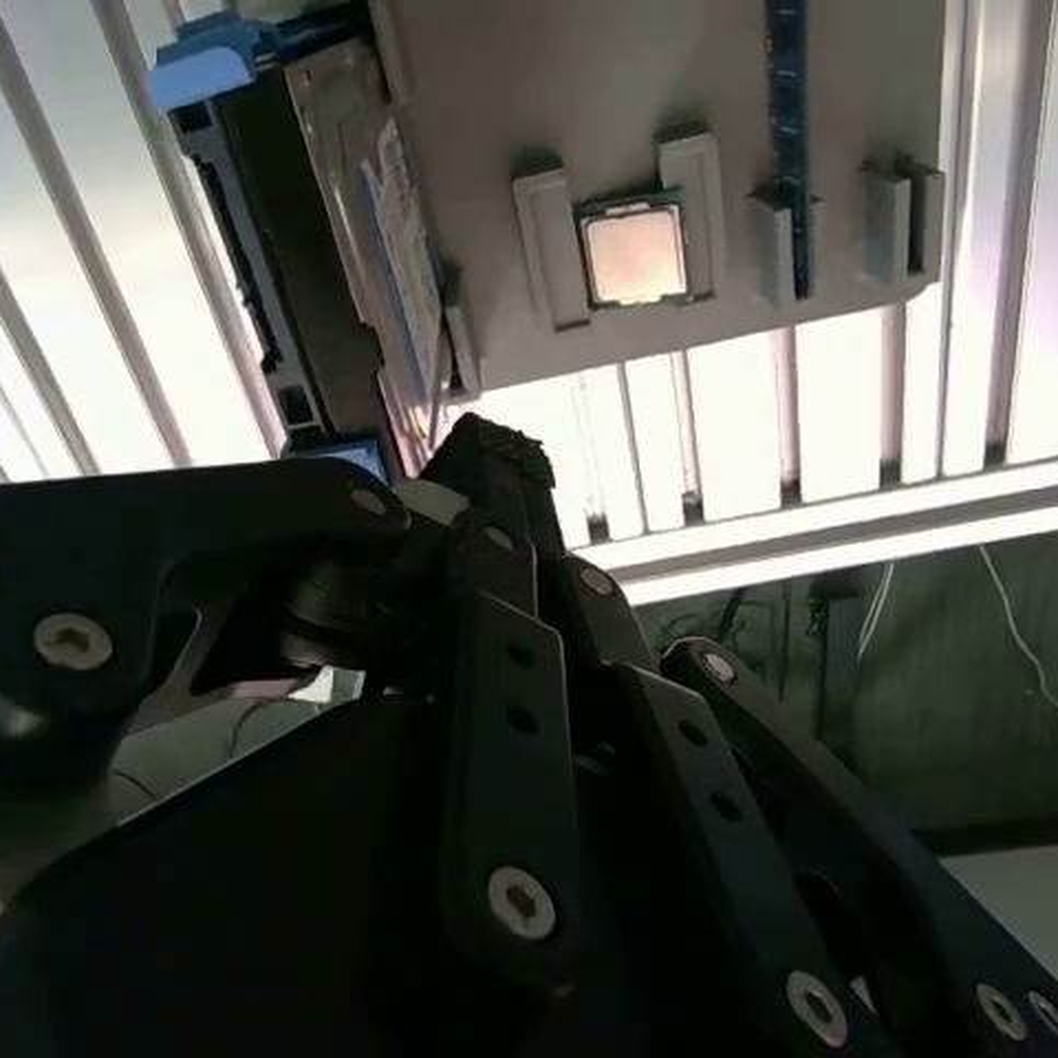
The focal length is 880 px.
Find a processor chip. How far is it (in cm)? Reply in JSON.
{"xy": [631, 241], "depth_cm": 29.0}
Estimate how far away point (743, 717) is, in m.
0.110
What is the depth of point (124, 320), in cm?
33.0
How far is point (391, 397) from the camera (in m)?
0.176
